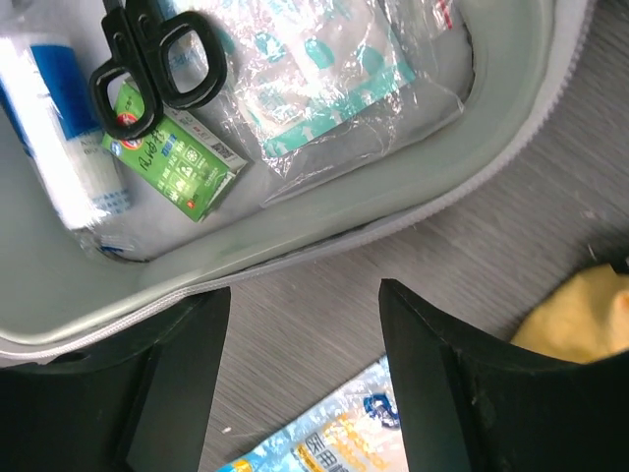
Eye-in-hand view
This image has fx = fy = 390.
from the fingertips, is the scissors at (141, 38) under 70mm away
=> No
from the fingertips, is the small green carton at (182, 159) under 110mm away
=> Yes
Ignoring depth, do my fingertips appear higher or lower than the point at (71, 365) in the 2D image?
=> Higher
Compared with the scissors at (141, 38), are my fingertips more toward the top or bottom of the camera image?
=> Bottom
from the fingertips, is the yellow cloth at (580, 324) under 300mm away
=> Yes
